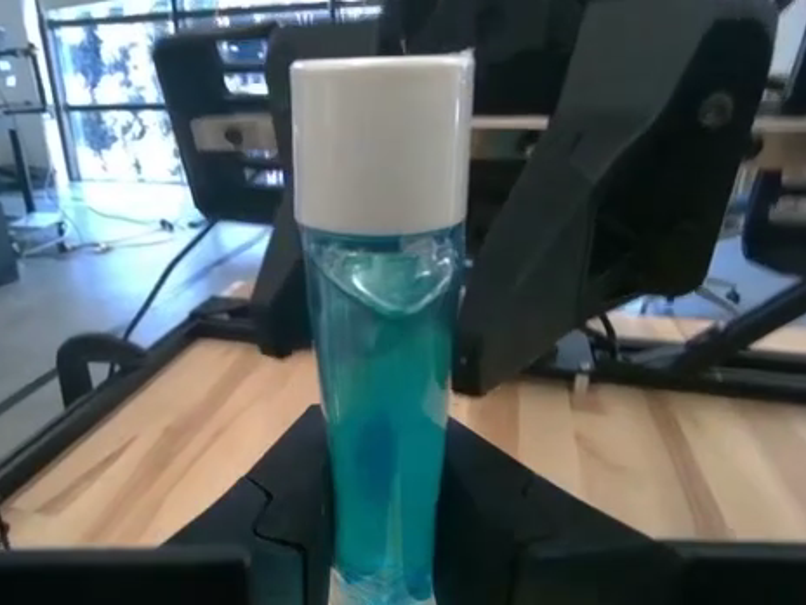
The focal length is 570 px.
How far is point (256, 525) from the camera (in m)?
0.061
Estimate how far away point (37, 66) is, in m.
3.768
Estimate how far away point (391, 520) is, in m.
0.077
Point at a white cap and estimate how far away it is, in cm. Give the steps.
Position in the image: (383, 105)
Edge pixels: (381, 58), (386, 236)
Span in pixels = √((386 - 381)² + (236 - 58)²) = 178 px
True span ≈ 1.8 cm
Depth = focal length × true span / span in pixels = 570 × 1.8 / 178 = 5.8 cm
